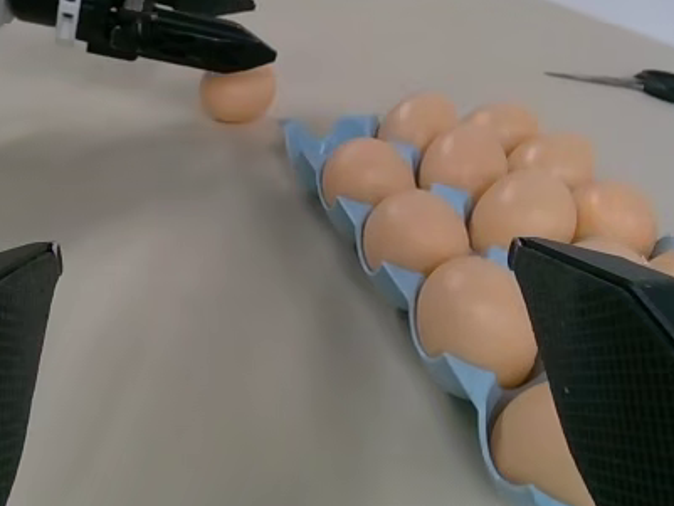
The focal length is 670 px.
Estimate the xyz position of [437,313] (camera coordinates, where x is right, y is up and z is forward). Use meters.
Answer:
(0.036, -0.022, 0.249)

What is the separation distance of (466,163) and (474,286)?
0.093 m

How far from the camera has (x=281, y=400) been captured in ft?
0.777

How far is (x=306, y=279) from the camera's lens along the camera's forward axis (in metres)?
0.299

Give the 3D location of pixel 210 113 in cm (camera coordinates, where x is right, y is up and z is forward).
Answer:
(-7.8, 8.6, 39.9)

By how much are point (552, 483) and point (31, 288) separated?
173mm

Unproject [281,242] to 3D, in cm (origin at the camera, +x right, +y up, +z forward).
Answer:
(-2.7, 0.5, 31.9)

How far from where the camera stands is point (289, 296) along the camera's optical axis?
0.938 feet

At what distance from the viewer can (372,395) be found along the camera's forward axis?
0.804 ft

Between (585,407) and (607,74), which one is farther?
(607,74)

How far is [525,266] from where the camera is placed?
4.23 inches

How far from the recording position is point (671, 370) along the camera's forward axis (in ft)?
0.233

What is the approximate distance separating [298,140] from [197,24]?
80 mm

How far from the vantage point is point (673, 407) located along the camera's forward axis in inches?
2.79

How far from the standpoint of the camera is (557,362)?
0.319 ft

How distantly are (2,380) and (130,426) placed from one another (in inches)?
5.96

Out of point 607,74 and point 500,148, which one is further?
point 607,74

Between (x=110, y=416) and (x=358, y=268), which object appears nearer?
(x=110, y=416)

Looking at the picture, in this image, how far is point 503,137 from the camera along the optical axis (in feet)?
1.118

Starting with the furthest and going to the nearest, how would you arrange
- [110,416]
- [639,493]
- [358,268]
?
[358,268], [110,416], [639,493]

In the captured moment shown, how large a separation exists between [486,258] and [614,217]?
2.16 inches

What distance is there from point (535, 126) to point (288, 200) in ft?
0.439

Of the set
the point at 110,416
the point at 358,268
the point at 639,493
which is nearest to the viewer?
the point at 639,493
